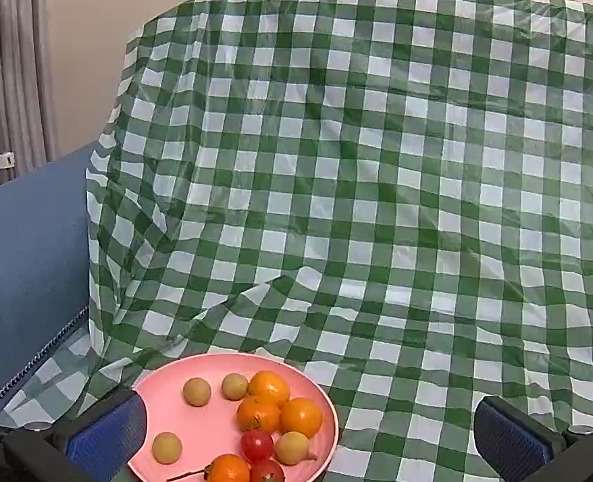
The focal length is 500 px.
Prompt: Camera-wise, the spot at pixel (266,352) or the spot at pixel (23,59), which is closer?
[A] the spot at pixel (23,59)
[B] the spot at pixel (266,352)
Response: B

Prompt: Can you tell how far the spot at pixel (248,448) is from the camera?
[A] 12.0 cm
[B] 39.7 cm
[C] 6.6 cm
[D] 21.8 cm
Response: B

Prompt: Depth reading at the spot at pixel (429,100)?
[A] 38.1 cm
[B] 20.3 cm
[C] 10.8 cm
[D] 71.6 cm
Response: D

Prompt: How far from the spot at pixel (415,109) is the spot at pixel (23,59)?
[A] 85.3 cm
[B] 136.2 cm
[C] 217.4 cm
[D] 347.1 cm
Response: A

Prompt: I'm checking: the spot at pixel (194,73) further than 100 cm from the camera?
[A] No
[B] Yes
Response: A

